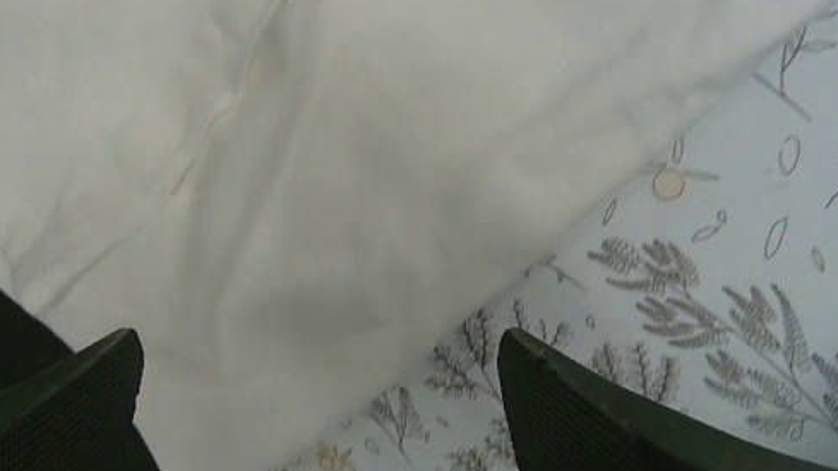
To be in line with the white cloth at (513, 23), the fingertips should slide six centimetres to the right.
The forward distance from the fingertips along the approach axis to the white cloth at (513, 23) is eleven centimetres.
